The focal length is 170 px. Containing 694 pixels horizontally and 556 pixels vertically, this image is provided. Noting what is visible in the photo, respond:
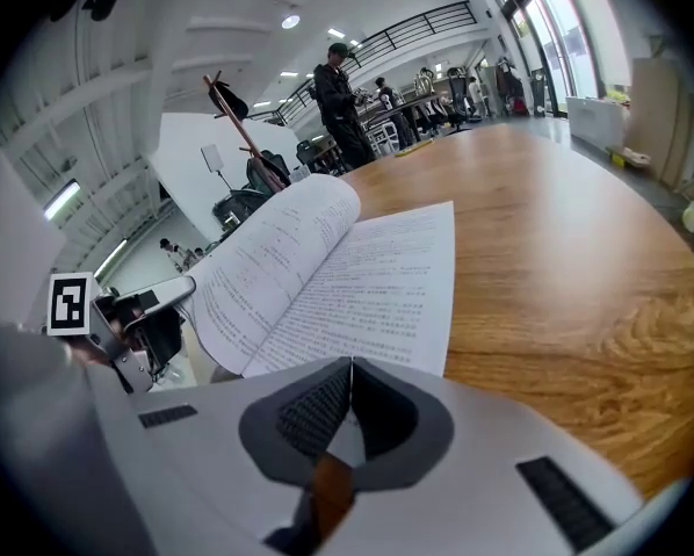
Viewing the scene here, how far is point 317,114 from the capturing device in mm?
4032

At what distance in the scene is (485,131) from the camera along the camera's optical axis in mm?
377

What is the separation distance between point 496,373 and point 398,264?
11.9cm

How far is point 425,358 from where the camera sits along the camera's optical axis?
9.6cm

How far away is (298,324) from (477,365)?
6.04 inches

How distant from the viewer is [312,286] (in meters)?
0.21

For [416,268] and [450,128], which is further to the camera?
[450,128]

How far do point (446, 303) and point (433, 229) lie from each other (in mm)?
98

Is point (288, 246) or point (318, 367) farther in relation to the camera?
point (288, 246)

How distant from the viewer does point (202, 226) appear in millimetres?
2304

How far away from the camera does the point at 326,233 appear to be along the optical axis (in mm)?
233

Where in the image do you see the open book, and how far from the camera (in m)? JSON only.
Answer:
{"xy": [347, 278], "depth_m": 0.190}

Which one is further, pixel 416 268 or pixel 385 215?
pixel 385 215

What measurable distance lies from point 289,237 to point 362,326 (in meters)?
0.15

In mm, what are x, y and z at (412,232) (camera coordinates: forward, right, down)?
(191, 76, -52)

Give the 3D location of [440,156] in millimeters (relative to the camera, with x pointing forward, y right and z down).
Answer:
(366, 242, -316)

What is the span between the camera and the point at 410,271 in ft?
0.50

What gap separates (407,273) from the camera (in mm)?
151
